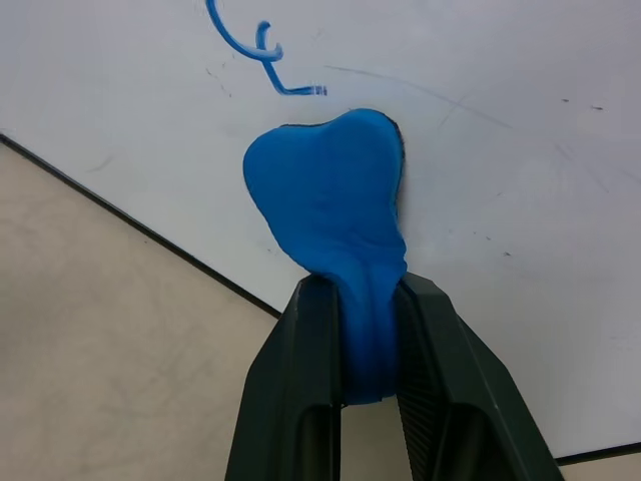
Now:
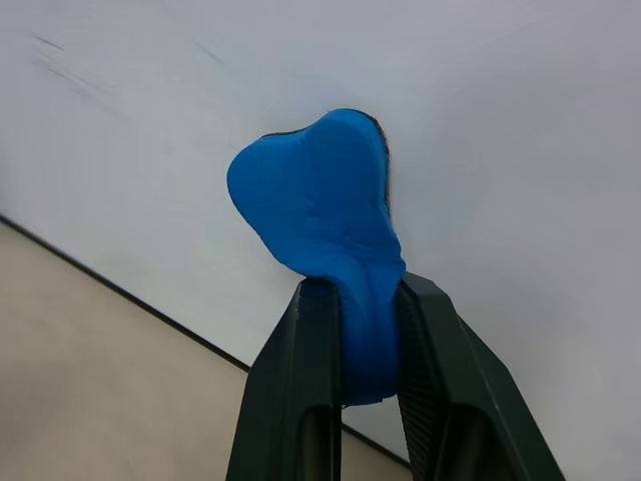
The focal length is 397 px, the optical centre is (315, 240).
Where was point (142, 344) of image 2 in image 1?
[136, 261]
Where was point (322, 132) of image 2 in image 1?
moved
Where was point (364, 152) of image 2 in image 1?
moved
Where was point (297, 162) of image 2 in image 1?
moved
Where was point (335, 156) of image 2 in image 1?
moved
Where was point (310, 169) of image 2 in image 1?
moved
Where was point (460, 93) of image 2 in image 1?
out of view
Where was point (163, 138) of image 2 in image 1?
out of view
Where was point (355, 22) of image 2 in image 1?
out of view
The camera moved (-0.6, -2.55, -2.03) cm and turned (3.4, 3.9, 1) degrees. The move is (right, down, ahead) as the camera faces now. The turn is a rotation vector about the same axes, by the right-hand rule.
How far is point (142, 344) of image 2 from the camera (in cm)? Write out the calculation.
Same point in image 1: (136, 261)
Lens distortion: small
Without the rotation = (136, 261) rotated by (-3.4, -3.9, -1) degrees = (102, 289)
Disparity in y = 289 − 344 = -55 px
Pixels from centre = 289 − 240 = 49 px
Depth = (focal length × move down − pixels from centre × move ahead) / disparity = (397 × (-2.55) − 49 × (-2.03)) / (-55) = (-1012.35 − (-99.47)) / (-55) = -912.88 / (-55) = 16.6 cm
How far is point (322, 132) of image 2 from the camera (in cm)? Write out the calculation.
Same point in image 1: it moved, so can't triangulate
Depth by eye ≈ 8.6 cm
